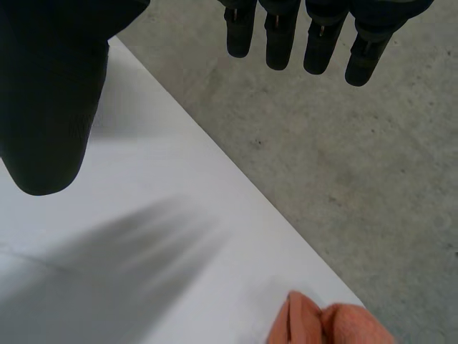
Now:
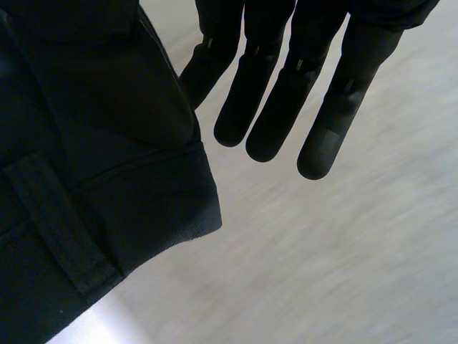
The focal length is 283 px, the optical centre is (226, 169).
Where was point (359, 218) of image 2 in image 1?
out of view
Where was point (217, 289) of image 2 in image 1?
[359, 172]
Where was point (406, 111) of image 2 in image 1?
out of view
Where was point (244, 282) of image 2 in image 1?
[384, 164]
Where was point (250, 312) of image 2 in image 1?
[392, 191]
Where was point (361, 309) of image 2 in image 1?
out of view
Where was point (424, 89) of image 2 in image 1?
out of view
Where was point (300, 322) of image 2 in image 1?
[445, 197]
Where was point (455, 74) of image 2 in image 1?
out of view
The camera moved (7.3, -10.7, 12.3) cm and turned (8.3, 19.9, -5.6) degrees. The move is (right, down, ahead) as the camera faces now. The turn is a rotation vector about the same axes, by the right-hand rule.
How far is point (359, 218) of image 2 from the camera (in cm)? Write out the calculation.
Same point in image 1: out of view, so can't triangulate
Depth ≈ 51.7 cm
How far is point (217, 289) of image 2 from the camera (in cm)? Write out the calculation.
Same point in image 1: (359, 172)
Lens distortion: small
Corrected for the turn = (359, 172) rotated by (-8.3, -19.9, 5.6) degrees = (250, 219)
Shift in y = 219 − 289 = -70 px
Pixels from centre = 219 − 169 = 50 px
Depth = (focal length × move down − pixels from centre × move ahead) ÷ shift = (283 × (-10.7) − 50 × 12.3) ÷ (-70) = (-3028.1 − 615) ÷ (-70) = -3643.1 ÷ (-70) = 52.0 cm
